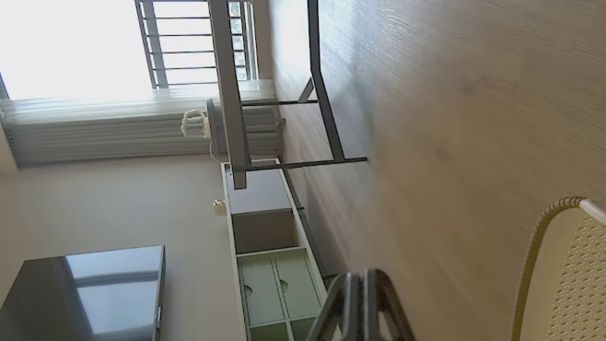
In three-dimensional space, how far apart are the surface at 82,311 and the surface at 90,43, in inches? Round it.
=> 92in.
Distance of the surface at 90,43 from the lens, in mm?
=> 3680mm.
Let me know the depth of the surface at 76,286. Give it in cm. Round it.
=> 219cm.
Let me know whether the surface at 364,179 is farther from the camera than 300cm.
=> Nope.
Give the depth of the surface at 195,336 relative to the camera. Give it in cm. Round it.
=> 199cm.
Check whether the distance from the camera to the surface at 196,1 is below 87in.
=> Nope.
